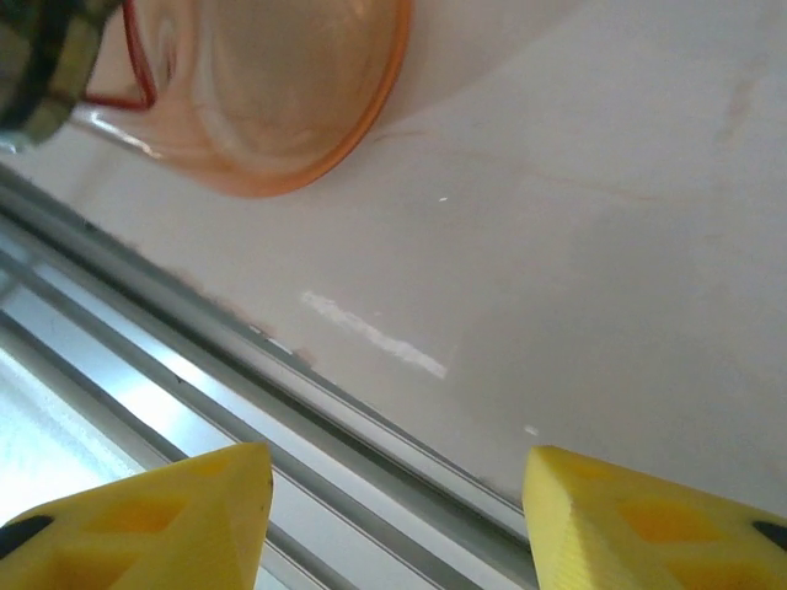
Where, left or right, would the cup at pixel (271, 86) be in a left-right mirrored copy of the picture?
right
Swiping the cup at pixel (271, 86) toward the gripper: left or right, from the camera's view?
right
